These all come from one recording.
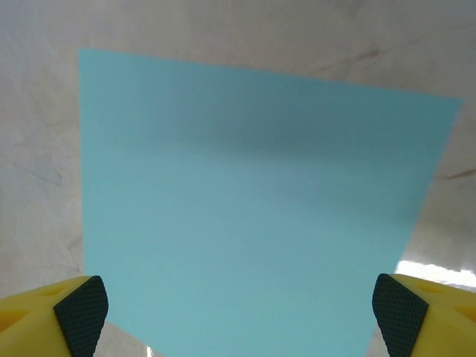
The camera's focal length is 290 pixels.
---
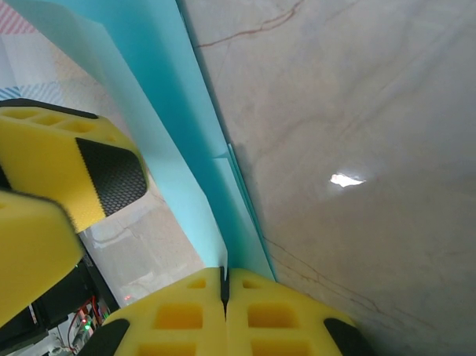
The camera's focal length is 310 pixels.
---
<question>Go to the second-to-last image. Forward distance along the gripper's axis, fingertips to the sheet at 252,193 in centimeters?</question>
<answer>5.6 cm</answer>
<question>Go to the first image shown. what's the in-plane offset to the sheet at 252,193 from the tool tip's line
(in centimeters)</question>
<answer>0.7 cm right; 0.4 cm up</answer>
